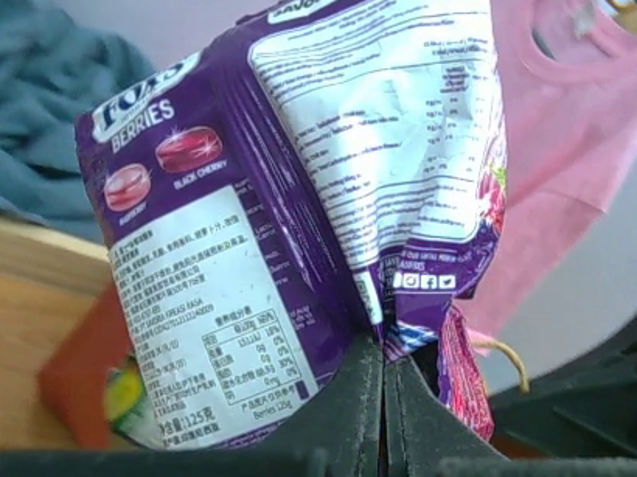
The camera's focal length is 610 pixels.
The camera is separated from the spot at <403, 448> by 8 cm.
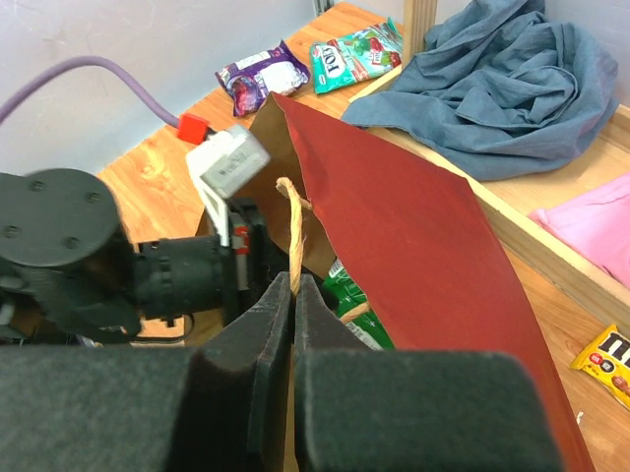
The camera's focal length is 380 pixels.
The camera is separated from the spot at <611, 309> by 38 cm.
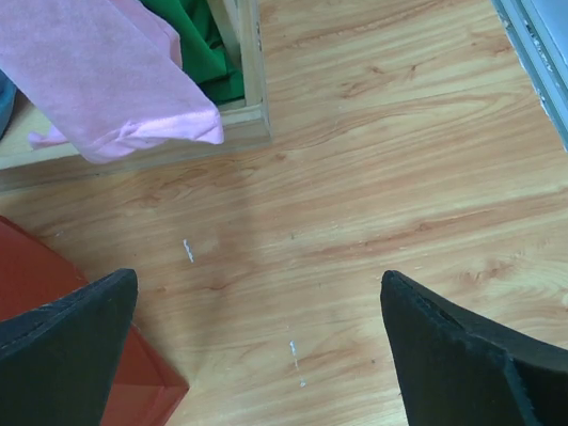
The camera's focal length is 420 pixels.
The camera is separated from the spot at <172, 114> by 24 cm.
